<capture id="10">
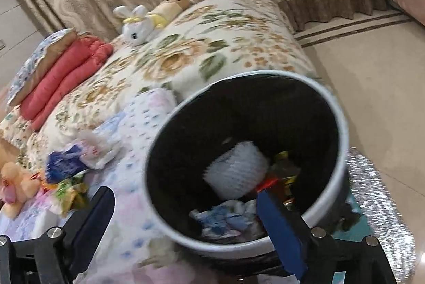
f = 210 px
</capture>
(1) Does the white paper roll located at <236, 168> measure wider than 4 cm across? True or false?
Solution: True.
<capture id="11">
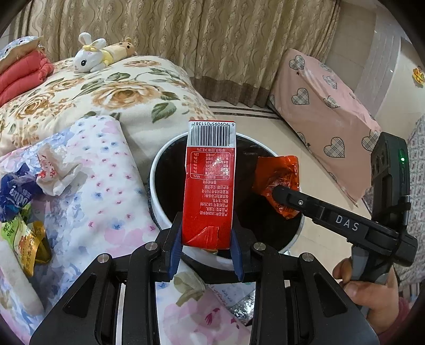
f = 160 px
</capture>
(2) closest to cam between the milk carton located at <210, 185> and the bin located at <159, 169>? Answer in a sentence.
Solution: Of the milk carton located at <210, 185> and the bin located at <159, 169>, the shallower in depth is the milk carton.
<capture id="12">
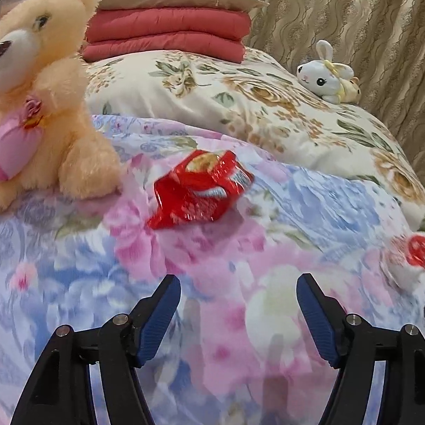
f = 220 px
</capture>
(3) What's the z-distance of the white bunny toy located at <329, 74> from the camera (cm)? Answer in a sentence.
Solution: Relative to the camera, the white bunny toy located at <329, 74> sits at a depth of 50.5 cm.
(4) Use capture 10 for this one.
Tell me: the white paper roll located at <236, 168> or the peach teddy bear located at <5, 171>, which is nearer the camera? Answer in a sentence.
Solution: Depth-wise, of the white paper roll located at <236, 168> and the peach teddy bear located at <5, 171>, the nearer is the white paper roll.
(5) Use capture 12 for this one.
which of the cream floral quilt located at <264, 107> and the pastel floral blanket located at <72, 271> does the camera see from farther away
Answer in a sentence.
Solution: In terms of distance to the camera, between the cream floral quilt located at <264, 107> and the pastel floral blanket located at <72, 271> the larger belongs to the cream floral quilt.
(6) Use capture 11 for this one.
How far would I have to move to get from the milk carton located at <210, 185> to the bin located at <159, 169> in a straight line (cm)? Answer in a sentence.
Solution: In the real scene, the milk carton located at <210, 185> and the bin located at <159, 169> are separated by 10.3 cm, point to point.
